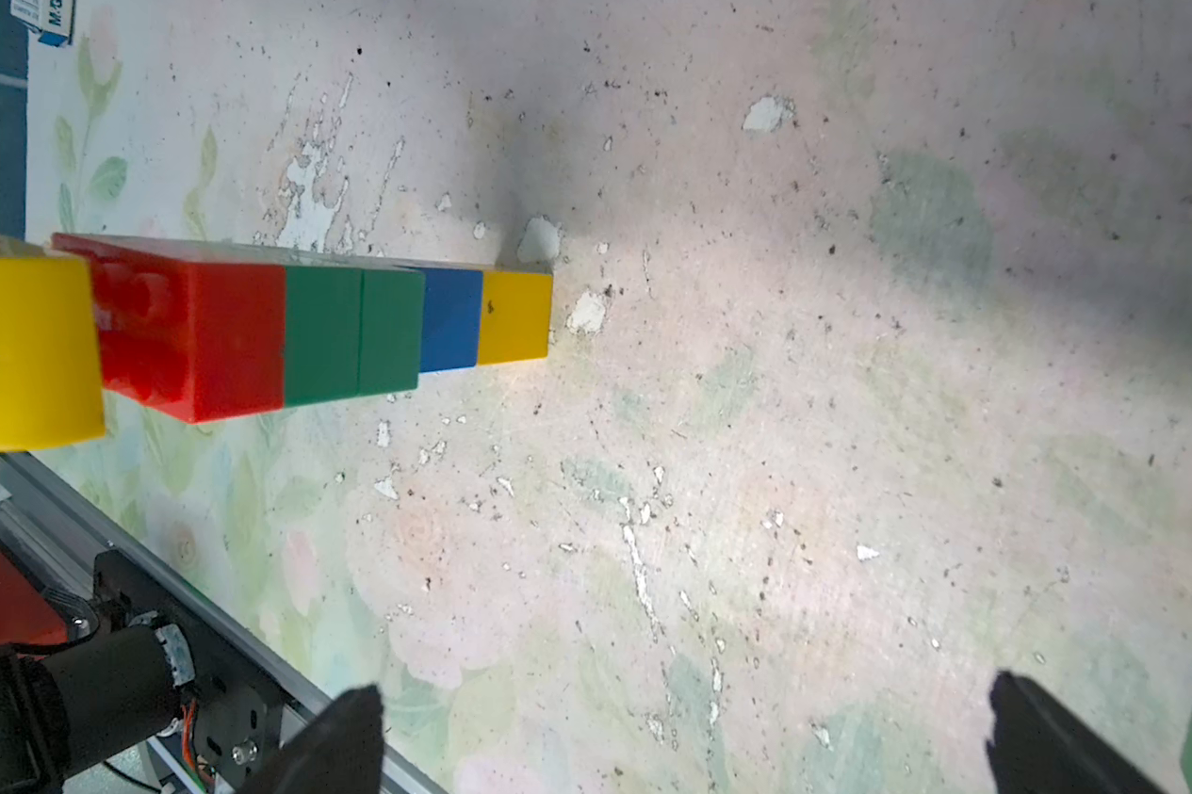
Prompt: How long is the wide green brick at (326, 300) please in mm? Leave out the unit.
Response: 31

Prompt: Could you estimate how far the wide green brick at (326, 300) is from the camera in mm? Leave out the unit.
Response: 157

